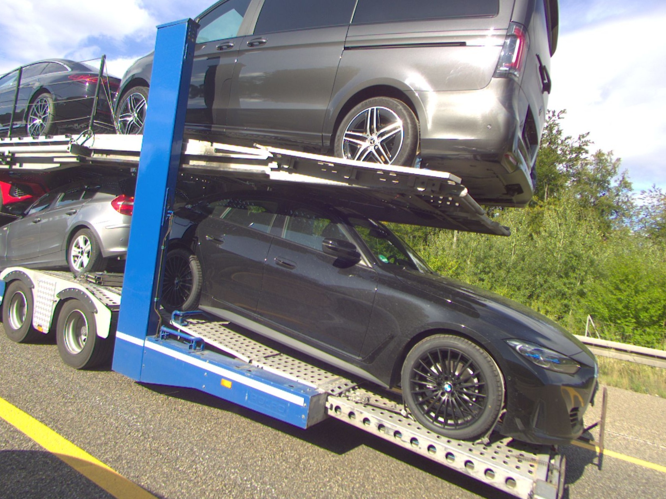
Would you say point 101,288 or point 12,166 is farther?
point 12,166

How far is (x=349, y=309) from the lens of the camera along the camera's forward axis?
305cm

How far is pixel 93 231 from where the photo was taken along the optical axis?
532 cm

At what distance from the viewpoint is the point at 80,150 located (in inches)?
186

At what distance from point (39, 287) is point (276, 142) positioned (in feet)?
11.2

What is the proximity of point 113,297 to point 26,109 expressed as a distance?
3.41 meters

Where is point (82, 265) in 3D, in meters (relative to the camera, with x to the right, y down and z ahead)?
(-3.15, 0.20, 5.15)

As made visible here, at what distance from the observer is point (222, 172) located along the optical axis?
148 inches

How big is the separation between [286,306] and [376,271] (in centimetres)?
86

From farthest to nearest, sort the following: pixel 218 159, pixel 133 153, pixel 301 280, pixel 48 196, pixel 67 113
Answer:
pixel 48 196, pixel 67 113, pixel 133 153, pixel 218 159, pixel 301 280

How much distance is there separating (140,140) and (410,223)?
3166mm

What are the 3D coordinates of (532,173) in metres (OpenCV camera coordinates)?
(1.39, -0.51, 2.88)

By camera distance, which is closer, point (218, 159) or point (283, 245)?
point (283, 245)

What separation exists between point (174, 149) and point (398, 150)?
2097mm

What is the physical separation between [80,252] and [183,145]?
2.54 metres

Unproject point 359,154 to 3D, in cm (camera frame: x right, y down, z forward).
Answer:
(22, -75, 339)

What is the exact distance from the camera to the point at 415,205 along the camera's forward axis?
4376 millimetres

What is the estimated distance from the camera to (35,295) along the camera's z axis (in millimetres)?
4933

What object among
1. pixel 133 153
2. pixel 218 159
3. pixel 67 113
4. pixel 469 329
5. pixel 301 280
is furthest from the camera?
pixel 67 113

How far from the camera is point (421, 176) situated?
2744mm

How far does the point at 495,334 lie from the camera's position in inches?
102

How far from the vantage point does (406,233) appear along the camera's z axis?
16.1 feet

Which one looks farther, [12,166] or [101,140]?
[12,166]
